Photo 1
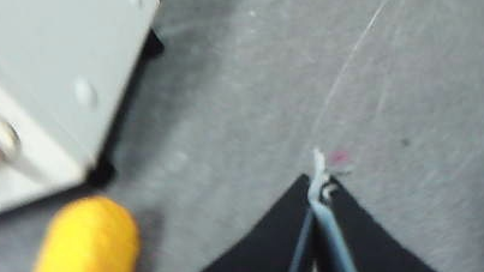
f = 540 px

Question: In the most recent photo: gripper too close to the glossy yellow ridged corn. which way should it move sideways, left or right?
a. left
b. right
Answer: b

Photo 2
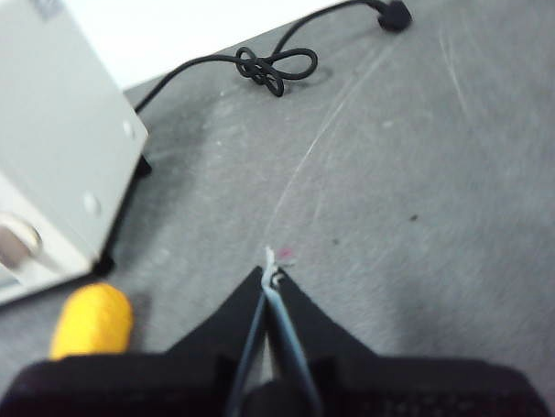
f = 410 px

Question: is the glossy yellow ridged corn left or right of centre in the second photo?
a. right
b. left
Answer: b

